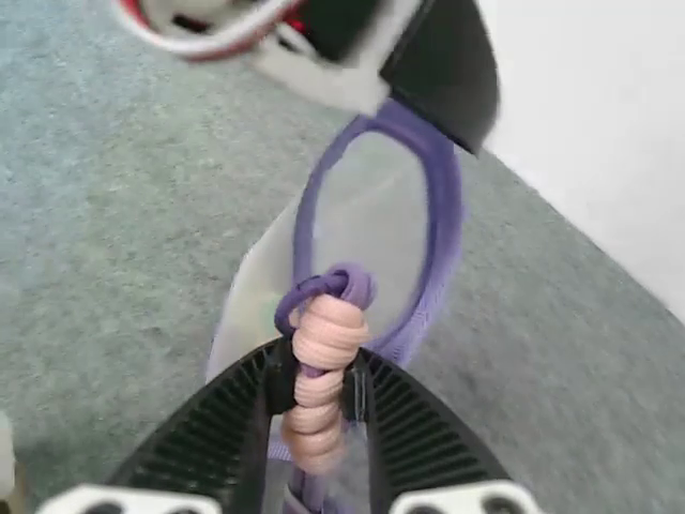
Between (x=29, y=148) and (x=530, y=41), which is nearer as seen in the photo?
(x=29, y=148)

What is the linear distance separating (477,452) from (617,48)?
0.45 m

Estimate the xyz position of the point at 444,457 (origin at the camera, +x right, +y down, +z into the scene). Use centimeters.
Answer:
(1.6, 3.5, 8.5)

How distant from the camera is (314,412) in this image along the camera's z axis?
0.11 meters

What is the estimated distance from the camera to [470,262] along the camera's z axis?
1.425ft

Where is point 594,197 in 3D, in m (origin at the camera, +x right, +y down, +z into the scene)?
(0.239, -0.060, 0.480)

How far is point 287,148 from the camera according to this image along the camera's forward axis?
1.519 feet

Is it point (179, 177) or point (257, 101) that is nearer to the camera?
point (179, 177)

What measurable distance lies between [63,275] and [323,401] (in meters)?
0.29

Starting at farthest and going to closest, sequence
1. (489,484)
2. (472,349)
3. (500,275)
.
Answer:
(500,275) → (472,349) → (489,484)

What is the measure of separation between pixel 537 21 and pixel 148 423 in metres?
0.47

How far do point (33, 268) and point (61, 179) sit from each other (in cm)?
8.4

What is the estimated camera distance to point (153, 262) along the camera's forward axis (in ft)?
1.16

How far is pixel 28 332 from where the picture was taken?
0.30 meters

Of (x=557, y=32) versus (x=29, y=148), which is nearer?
(x=29, y=148)

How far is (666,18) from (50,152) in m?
0.50

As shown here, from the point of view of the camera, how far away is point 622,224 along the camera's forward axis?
1.539ft

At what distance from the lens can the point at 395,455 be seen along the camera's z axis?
0.09 m

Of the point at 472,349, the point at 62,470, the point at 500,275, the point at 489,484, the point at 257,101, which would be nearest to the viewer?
the point at 489,484

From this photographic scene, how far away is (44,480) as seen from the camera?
0.26 m

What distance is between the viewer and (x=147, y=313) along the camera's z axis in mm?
329

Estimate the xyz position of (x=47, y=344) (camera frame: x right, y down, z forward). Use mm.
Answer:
(-190, 54, 300)

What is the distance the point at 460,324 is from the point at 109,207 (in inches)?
11.41
